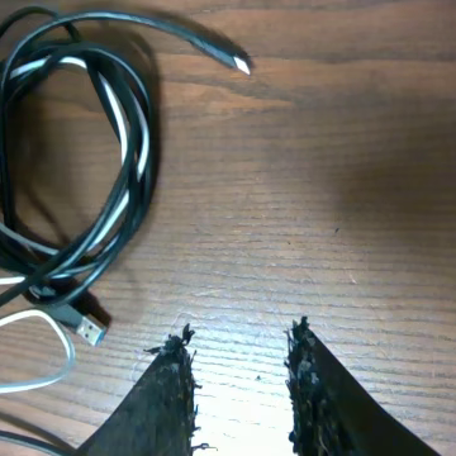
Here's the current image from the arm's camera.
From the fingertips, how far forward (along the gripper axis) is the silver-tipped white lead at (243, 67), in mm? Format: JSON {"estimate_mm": 143}
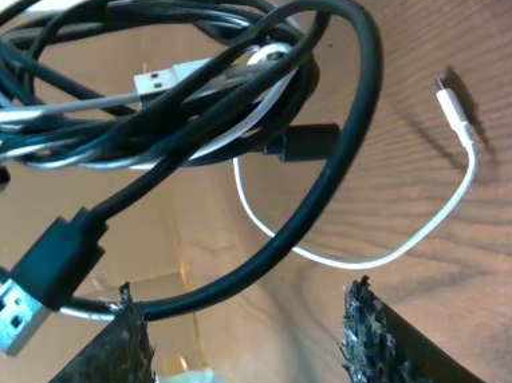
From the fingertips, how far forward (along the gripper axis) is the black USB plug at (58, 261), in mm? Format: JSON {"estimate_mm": 9}
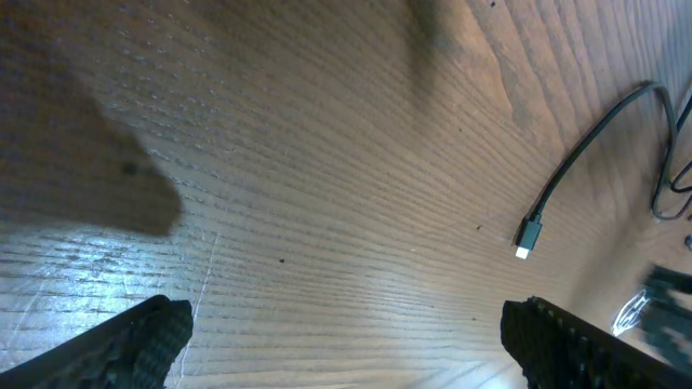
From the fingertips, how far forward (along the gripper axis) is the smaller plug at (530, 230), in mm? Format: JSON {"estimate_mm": 142}
